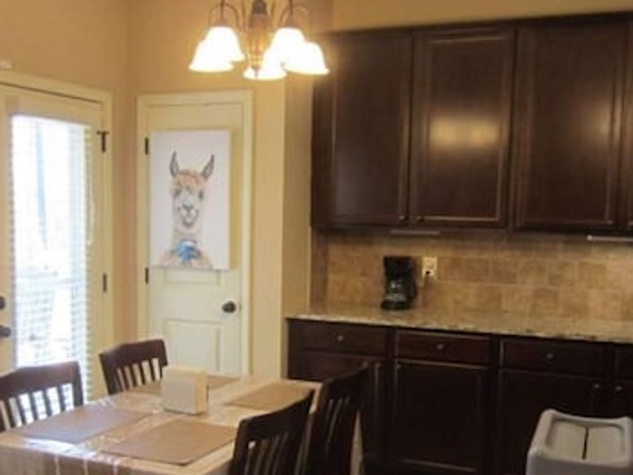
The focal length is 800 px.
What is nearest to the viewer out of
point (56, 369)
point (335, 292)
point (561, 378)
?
point (56, 369)

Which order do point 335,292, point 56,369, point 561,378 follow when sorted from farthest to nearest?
point 335,292, point 561,378, point 56,369

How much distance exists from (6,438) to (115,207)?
7.48ft

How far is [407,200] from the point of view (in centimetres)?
457

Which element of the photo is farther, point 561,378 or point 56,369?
point 561,378

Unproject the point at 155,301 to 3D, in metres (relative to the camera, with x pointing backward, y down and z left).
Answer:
(-4.62, 0.38, 0.95)

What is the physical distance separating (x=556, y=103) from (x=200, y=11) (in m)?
1.97

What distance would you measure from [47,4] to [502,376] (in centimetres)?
298

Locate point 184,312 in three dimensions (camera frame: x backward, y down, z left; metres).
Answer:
(-4.56, 0.43, 0.77)

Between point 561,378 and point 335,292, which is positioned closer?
point 561,378

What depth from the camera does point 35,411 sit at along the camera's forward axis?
2.80 metres

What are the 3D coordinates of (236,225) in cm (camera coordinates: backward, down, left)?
(-441, -6, 45)

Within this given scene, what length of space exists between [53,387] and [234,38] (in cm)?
141

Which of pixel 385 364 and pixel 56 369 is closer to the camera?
pixel 56 369

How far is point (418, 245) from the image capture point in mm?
4846

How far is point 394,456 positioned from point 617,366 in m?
1.24

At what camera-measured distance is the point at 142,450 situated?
2334 millimetres

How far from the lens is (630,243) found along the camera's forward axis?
14.7 feet

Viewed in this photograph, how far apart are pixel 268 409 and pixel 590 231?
223cm

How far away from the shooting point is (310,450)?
2.83 metres

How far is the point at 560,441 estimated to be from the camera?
7.65 feet

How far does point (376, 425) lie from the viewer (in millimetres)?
4336

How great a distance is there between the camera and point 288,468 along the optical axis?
8.42 ft
